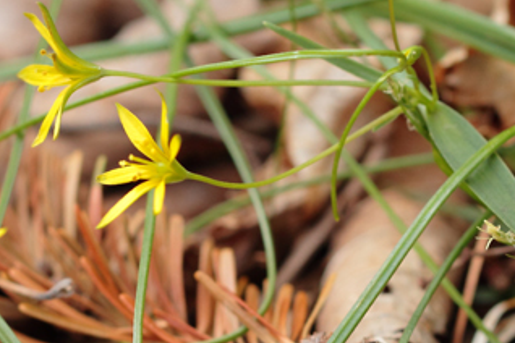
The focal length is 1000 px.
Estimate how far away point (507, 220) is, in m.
0.158
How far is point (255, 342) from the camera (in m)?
0.186
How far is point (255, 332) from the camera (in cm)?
18.4
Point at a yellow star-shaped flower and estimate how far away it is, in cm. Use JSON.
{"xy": [57, 71], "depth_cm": 15.8}
